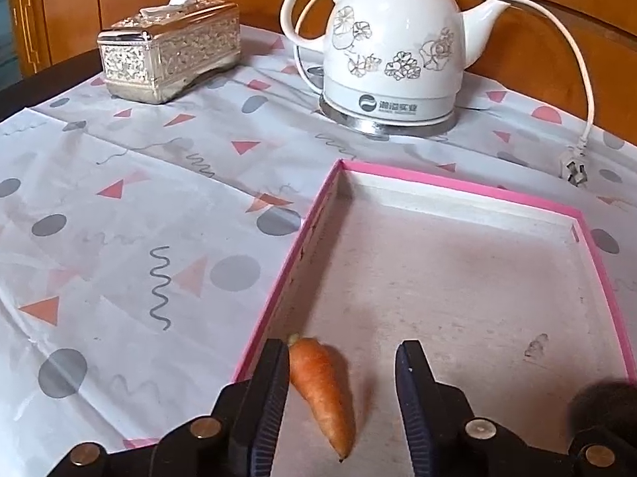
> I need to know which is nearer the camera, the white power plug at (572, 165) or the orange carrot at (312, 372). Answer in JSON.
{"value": "orange carrot"}
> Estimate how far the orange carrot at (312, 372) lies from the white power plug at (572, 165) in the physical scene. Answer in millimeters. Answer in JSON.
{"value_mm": 336}
